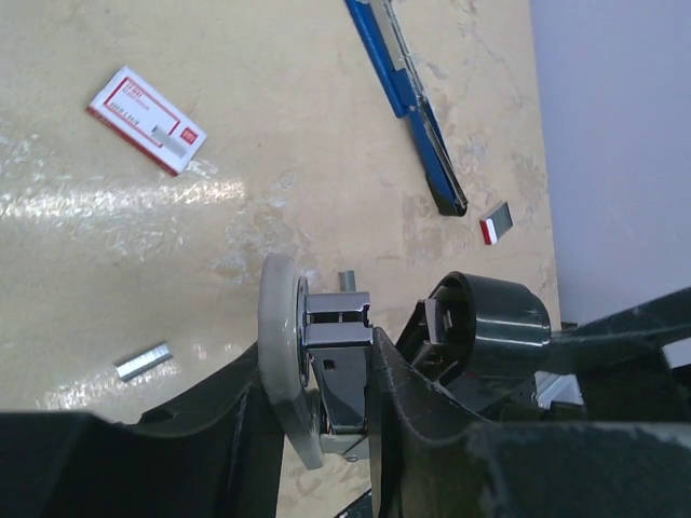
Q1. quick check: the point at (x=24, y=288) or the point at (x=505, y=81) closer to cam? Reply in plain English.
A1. The nearer to the camera, of the point at (x=24, y=288) and the point at (x=505, y=81), is the point at (x=24, y=288).

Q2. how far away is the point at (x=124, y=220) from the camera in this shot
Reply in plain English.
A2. The camera is separated from the point at (x=124, y=220) by 0.287 meters.

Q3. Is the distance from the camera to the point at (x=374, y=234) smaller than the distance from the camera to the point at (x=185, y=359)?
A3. No.

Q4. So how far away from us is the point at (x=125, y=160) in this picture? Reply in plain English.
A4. From where the picture was taken, the point at (x=125, y=160) is about 0.288 meters away.

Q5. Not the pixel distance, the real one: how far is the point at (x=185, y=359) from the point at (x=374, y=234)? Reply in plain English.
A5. The straight-line distance between the point at (x=185, y=359) and the point at (x=374, y=234) is 0.224 meters.

